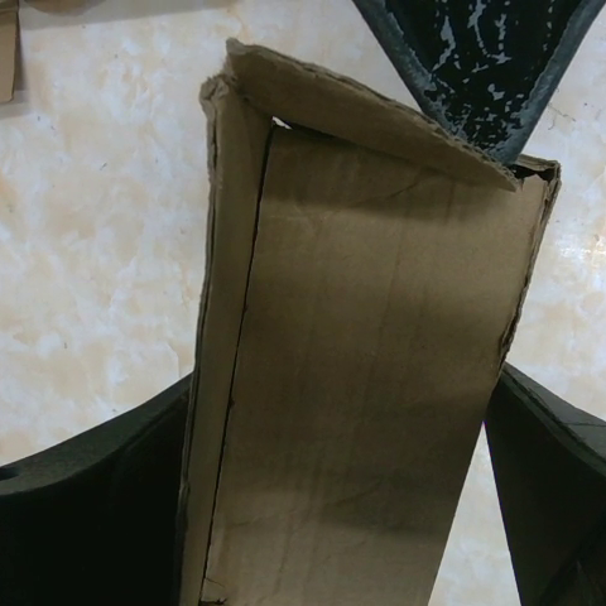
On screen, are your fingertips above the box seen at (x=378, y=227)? No.
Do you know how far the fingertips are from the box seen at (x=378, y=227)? Approximately 0.054 m.
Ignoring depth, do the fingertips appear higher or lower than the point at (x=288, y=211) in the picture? Lower.
